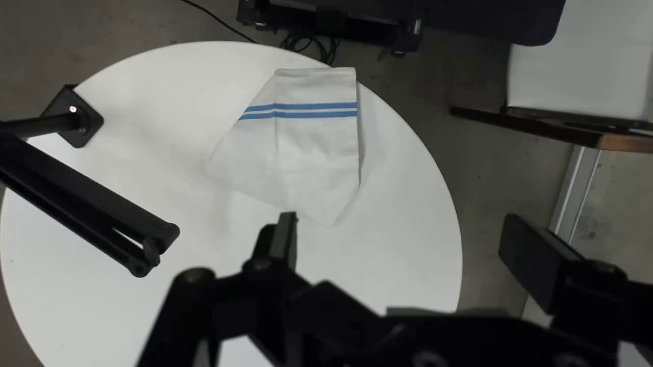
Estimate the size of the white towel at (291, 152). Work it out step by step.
True size ~ 25.4 cm
Edge pixels: (270, 204), (327, 68)
Apparent size = sqrt((327 - 270)**2 + (204 - 68)**2) = 147 px
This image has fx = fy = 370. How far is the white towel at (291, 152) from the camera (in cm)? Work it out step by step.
Distance = focal length * true size / apparent size = 370 * 25.4 / 147 = 63.9 cm
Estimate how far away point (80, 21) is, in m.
1.335
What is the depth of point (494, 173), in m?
1.411
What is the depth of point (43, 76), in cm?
138.9
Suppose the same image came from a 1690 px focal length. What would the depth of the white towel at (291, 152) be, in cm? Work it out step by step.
Distance = focal length * true size / apparent size = 1690 * 25.4 / 147 = 292.0 cm
